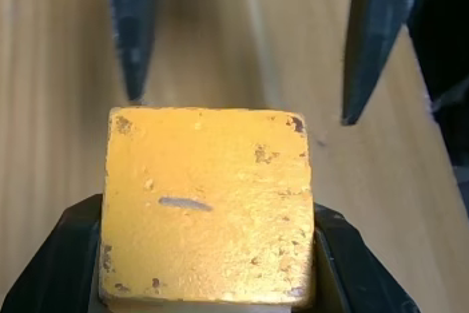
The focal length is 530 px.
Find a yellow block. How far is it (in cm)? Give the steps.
Position in the image: (209, 221)
Edge pixels: (103, 210), (313, 214)
Size in pixels = √((313 − 103)² + (214 − 210)²) = 210 px
Actual size ≈ 4.1 cm
Depth = focal length × actual size ÷ size in pixels = 530 × 4.1 ÷ 210 = 10.3 cm
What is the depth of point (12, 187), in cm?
26.0
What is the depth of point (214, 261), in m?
0.098
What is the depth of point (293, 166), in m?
0.105
